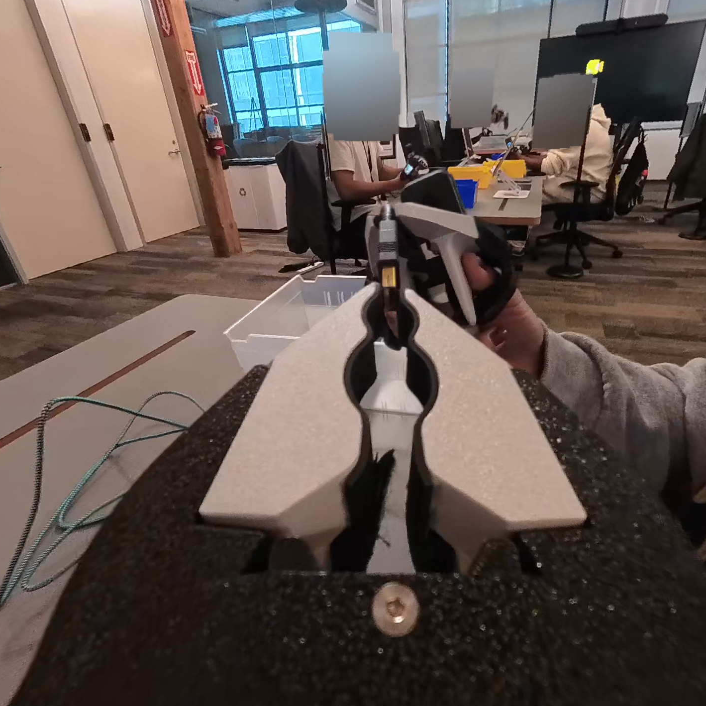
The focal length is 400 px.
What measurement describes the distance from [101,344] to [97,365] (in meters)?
0.080

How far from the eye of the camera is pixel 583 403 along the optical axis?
11.63 inches

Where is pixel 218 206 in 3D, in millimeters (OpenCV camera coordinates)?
(-1175, -1336, 3651)

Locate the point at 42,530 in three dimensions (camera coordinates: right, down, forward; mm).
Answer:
(-277, 157, 405)

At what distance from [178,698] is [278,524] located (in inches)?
0.90

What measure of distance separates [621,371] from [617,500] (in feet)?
1.003

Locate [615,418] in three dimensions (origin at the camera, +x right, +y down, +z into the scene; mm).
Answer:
(206, 49, 297)

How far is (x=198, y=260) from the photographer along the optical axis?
389.0 cm

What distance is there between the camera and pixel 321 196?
6.836ft

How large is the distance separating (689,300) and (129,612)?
298.6 centimetres

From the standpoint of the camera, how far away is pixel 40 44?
3492 mm

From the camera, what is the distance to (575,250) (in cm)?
317.6

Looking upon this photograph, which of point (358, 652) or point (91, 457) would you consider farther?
point (91, 457)

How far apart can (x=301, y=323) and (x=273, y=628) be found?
628mm

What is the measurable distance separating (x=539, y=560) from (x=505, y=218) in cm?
171.6

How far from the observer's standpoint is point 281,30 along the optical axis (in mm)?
4673

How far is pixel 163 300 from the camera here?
3010mm

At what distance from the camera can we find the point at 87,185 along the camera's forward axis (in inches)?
157.59

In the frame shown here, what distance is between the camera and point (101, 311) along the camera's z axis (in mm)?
2929

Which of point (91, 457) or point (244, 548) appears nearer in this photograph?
point (244, 548)
